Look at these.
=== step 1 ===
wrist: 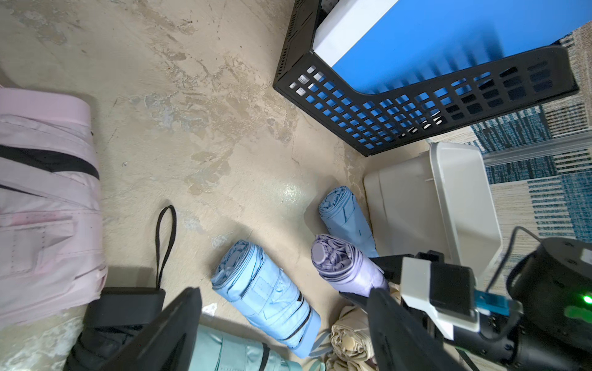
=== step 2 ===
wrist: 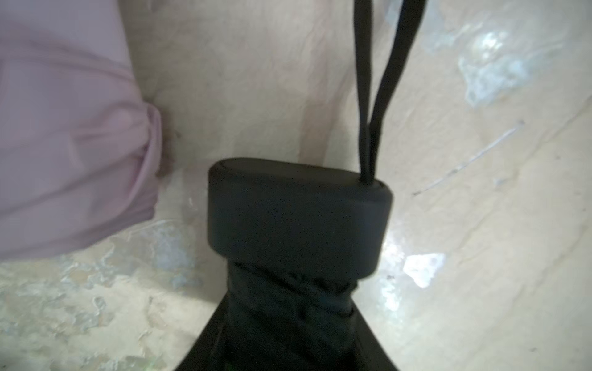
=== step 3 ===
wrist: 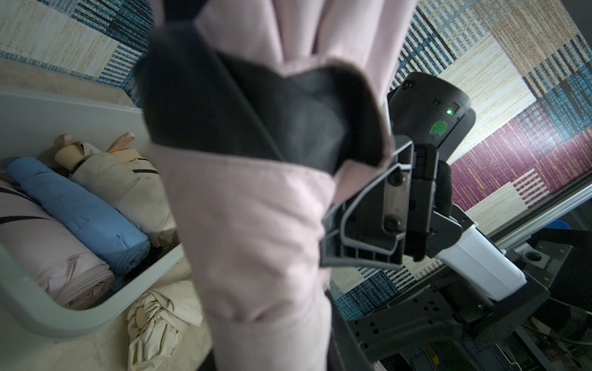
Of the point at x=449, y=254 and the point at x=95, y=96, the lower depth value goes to the point at x=449, y=254.
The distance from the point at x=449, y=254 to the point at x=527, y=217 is twenty-one inches.
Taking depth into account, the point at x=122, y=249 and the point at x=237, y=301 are ten inches apart.
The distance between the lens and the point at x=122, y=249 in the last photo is nine inches.
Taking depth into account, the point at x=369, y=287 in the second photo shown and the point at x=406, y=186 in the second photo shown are two inches apart.
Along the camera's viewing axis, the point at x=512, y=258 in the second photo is three inches out.
